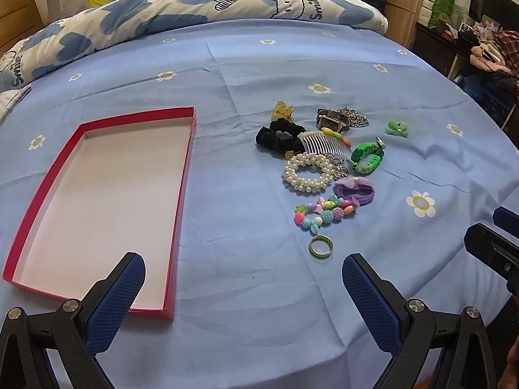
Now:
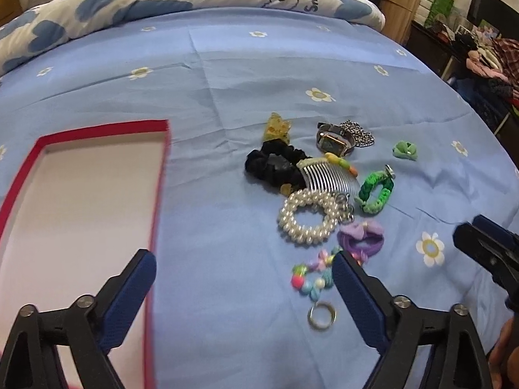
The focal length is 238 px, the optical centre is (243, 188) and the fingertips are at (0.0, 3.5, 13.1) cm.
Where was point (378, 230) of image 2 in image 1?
[368, 182]
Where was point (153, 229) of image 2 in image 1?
[182, 184]
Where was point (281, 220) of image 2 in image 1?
[285, 175]
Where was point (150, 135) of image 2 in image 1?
[179, 120]
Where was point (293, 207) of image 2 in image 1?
[294, 165]
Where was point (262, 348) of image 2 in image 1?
[270, 270]
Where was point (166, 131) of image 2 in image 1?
[192, 116]
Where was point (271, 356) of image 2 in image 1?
[277, 277]
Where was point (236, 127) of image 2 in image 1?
[249, 114]
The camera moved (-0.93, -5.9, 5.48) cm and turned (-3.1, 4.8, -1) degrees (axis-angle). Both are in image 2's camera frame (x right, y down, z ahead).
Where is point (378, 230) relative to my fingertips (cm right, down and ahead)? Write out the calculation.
Match in image 1: (368, 182)
Lens distortion: too large to triangulate
Depth by eye ~ 20.5 cm
Right of the camera ~ 13.3 cm
Down from the camera ~ 4.2 cm
Offset = (right, down, depth) - fingertips = (13.3, 4.2, 20.5) - (0.0, 3.5, 13.1) = (13.3, 0.7, 7.4) cm
Would closing now pinch that exact spot? no
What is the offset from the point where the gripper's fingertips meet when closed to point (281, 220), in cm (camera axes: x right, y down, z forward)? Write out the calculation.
Match in image 1: (285, 175)
Lens distortion: small
Without the rotation = (285, 175) rotated by (3.1, -4.8, 1) degrees = (265, 163)
Shift in y = 163 - 220 = -57 px
Pixels from centre = 163 - 188 = -25 px
Depth = (focal length * move down - pixels from centre * move ahead) / shift = (238 * (-5.9) - (-25) * 5.48) / (-57) = (-1404.2 - (-137)) / (-57) = -1267.2 / (-57) = 22.2 cm
Right of the camera = (x - centre x) * depth / focal length = (281 - 243) * 22.2 / 238 = 3.5 cm
Down from the camera = (y - centre y) * depth / focal length = (220 - 188) * 22.2 / 238 = 3.0 cm
Offset = (right, down, depth) - fingertips = (3.5, 3.0, 22.2) - (0.0, 3.5, 13.1) = (3.5, -0.5, 9.1) cm
Would closing now pinch that exact spot? no
